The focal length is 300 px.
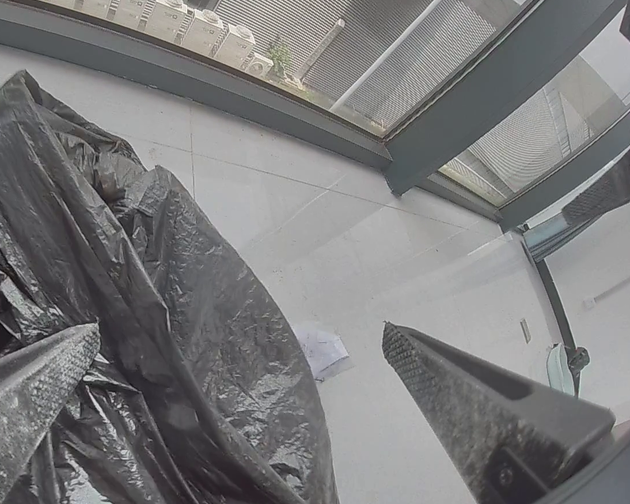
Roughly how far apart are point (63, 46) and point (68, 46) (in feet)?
0.036

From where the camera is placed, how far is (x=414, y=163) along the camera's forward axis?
34.37 inches

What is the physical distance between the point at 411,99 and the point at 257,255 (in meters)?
0.667

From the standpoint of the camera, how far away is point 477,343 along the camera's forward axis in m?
0.938

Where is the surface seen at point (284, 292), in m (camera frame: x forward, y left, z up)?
(0.477, 0.046, -0.064)

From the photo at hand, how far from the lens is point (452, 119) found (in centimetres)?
77.9

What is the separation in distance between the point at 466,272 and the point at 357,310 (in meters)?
0.708

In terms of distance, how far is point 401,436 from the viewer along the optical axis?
1.763 ft

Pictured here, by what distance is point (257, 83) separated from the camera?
0.586 meters

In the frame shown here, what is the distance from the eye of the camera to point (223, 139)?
518 mm

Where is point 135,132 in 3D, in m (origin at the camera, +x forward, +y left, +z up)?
(0.385, 0.278, 0.182)

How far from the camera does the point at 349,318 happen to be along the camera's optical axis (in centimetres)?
56.2

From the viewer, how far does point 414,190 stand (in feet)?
3.563

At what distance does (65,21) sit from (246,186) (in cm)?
44.9

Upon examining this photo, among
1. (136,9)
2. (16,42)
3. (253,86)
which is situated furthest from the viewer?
(253,86)

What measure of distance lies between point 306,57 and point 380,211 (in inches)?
17.34

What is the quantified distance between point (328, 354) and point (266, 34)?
57.1 cm

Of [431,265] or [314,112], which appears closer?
[314,112]

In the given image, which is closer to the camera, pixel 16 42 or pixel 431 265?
pixel 16 42

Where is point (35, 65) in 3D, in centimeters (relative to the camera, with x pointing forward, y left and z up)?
(27.6, 43.7, 28.4)

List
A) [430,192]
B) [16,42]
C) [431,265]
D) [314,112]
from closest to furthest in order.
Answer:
[16,42] → [314,112] → [431,265] → [430,192]

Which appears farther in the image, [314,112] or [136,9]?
[314,112]

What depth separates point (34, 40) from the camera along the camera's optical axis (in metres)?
0.258
